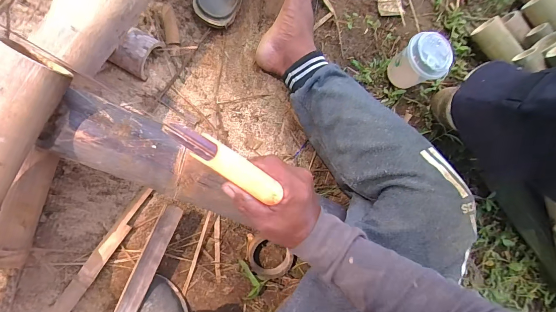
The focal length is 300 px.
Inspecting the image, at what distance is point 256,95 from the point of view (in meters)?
0.611

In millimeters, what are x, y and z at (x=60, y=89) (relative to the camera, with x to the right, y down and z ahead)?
(-261, -80, 365)

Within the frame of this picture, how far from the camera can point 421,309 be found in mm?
300

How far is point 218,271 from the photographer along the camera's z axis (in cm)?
58.5

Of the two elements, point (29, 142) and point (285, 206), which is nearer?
point (285, 206)

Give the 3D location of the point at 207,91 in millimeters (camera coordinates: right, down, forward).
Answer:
(-139, -127, 598)

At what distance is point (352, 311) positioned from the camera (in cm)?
39.0

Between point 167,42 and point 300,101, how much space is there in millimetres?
286

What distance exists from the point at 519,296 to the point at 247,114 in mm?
723

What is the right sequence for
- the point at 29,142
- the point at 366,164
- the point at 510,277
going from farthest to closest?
the point at 510,277 > the point at 366,164 > the point at 29,142

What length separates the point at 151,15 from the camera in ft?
1.920

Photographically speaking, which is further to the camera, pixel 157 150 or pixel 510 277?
pixel 510 277

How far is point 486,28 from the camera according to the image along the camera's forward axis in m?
0.620

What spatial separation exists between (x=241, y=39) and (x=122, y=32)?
239mm

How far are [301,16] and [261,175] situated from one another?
0.377 m

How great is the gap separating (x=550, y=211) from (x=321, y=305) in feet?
1.592

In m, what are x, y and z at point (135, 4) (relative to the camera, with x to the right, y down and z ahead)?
(-0.206, -0.219, 0.439)

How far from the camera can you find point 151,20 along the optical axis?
1.920 feet

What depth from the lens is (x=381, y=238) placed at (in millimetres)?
408

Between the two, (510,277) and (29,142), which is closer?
(29,142)

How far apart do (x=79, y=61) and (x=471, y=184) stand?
29.96 inches

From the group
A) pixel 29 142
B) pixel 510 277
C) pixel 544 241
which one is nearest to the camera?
pixel 29 142

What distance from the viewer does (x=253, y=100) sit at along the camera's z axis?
0.609m
